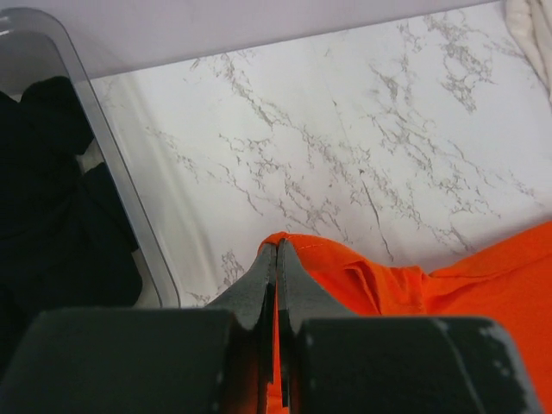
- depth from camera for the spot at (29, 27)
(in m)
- 0.274 meters
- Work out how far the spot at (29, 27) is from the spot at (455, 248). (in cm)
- 43.2 centimeters
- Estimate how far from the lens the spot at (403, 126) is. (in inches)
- 14.6 inches
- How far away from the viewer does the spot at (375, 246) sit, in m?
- 0.335 meters
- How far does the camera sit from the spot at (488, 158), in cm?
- 36.7 centimeters
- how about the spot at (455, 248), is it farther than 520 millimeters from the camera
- no
